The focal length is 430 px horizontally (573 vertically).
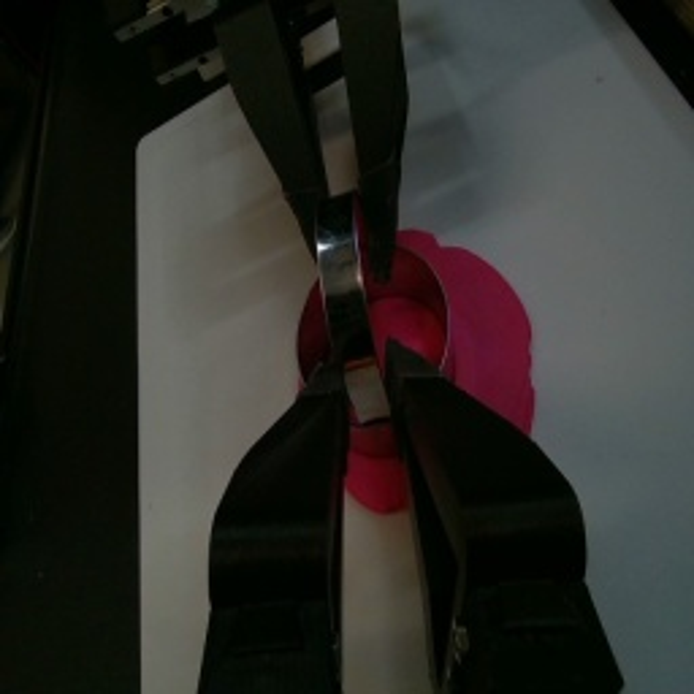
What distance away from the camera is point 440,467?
3.41 inches

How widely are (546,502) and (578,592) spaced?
0.012 meters

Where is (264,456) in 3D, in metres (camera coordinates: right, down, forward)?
(-0.018, 0.018, 0.093)

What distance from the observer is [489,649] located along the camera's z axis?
0.066 m

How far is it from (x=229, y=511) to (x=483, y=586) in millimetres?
45

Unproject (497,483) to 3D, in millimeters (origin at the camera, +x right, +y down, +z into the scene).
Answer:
(28, 19, 79)

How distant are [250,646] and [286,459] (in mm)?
30

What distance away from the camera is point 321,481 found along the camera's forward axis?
0.084 metres

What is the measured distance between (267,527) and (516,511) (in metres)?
0.043

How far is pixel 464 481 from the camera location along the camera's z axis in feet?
0.265

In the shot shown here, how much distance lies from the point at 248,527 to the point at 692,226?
195mm

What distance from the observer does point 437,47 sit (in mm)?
227

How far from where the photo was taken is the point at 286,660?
6.5 cm

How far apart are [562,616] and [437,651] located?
0.042 m

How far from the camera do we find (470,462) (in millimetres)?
86

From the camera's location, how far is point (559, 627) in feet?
0.219

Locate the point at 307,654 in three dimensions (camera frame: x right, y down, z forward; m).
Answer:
(-0.006, 0.036, 0.066)

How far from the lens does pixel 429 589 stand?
4.11 inches
